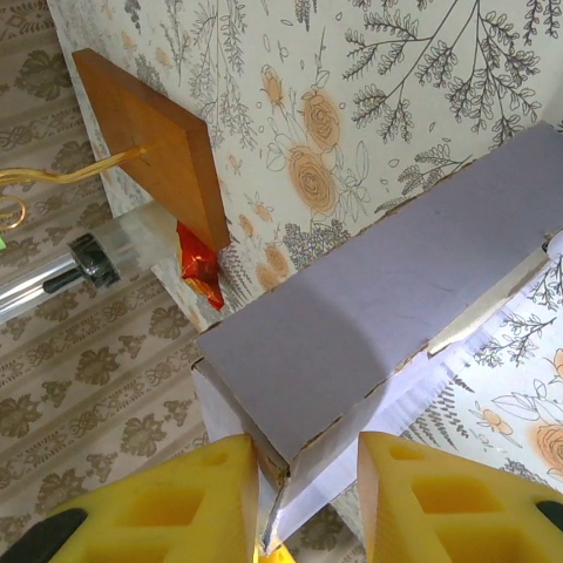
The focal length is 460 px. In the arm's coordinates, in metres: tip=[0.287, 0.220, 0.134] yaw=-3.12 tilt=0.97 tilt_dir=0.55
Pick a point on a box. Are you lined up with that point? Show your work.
Box: pixel (316, 364)
Going straight down, the gripper lands at: (334, 435)
Error right in the picture ~ -0.011 m
Error up in the picture ~ 0.011 m
Picture right, in the arm's axes = (cos(yaw), sin(yaw)) = (cos(-3.12), sin(-3.12)) = (-1.000, -0.022)
Picture up, in the arm's axes = (-sin(yaw), cos(yaw)) = (0.022, -1.000)
Move = error right * picture right + error up * picture up = -0.011 * (-1.000, -0.022) + 0.011 * (0.022, -1.000) = (0.011, -0.011) m
New position = tip + move = (0.287, 0.220) + (0.011, -0.011) = (0.298, 0.209) m
Length of the move = sqrt(0.011**2 + (-0.011)**2) = 0.016 m
Lined up (within 0.02 m)? 0.016 < 0.02, so yes
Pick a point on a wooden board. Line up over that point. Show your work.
Wooden board: pixel (135, 116)
Going straight down, the gripper lands at: (334, 435)
Error right in the picture ~ -0.343 m
Error up in the picture ~ -0.110 m, ignoring height (the point only appears above the landing spot because of the viewpoint)
Picture right, in the arm's axes = (cos(yaw), sin(yaw)) = (cos(-3.12), sin(-3.12)) = (-1.000, -0.022)
Picture up, in the arm's axes = (-sin(yaw), cos(yaw)) = (0.022, -1.000)
Move = error right * picture right + error up * picture up = -0.343 * (-1.000, -0.022) + (-0.110) * (0.022, -1.000) = (0.341, 0.118) m
New position = tip + move = (0.287, 0.220) + (0.341, 0.118) = (0.628, 0.338) m
Length of the move = sqrt(0.341**2 + 0.118**2) = 0.361 m
Lined up to begin with (within 0.02 m)? 0.361 >= 0.02, so no
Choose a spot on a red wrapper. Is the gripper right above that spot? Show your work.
Red wrapper: pixel (198, 260)
Going straight down, the gripper lands at: (334, 435)
Error right in the picture ~ -0.262 m
Error up in the picture ~ -0.215 m, ignoring height (the point only appears above the landing spot because of the viewpoint)
Picture right, in the arm's axes = (cos(yaw), sin(yaw)) = (cos(-3.12), sin(-3.12)) = (-1.000, -0.022)
Picture up, in the arm's axes = (-sin(yaw), cos(yaw)) = (0.022, -1.000)
Move = error right * picture right + error up * picture up = -0.262 * (-1.000, -0.022) + (-0.215) * (0.022, -1.000) = (0.257, 0.221) m
New position = tip + move = (0.287, 0.220) + (0.257, 0.221) = (0.544, 0.441) m
Length of the move = sqrt(0.257**2 + 0.221**2) = 0.339 m
Lined up (within 0.02 m)? 0.339 >= 0.02, so no
